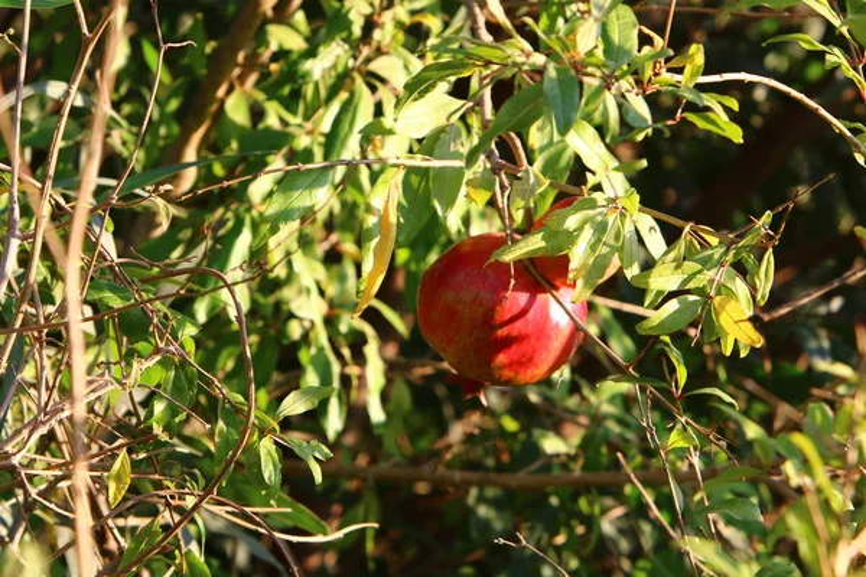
How far away from the viewer does the ripe pomegranate fruit at 494,318 sit (centimetres)? No need to be exact. Just the number.
97
Does a 15 cm opening suffice to grasp the ripe pomegranate fruit at 494,318 across its width?
yep
